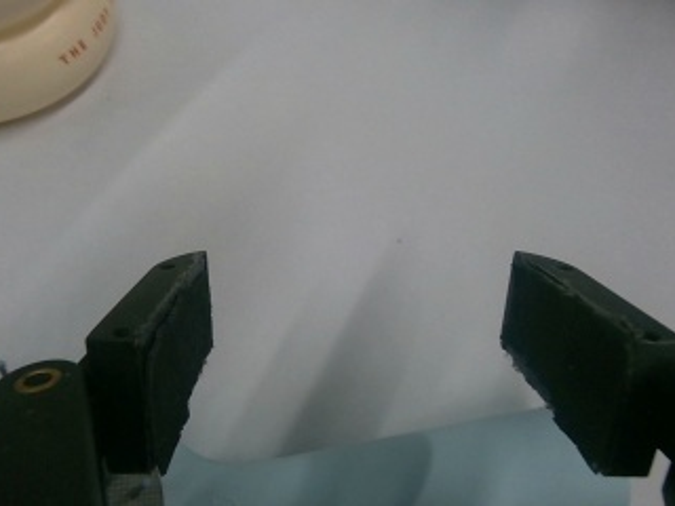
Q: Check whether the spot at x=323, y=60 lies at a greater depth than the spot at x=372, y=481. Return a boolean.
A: true
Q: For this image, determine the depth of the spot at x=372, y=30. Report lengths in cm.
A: 22.1 cm
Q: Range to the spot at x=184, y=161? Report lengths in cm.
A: 17.0 cm
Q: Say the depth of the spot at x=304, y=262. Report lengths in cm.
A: 15.9 cm
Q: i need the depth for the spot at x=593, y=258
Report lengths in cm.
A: 18.0 cm
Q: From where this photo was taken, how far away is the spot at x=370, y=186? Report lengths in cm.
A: 17.8 cm
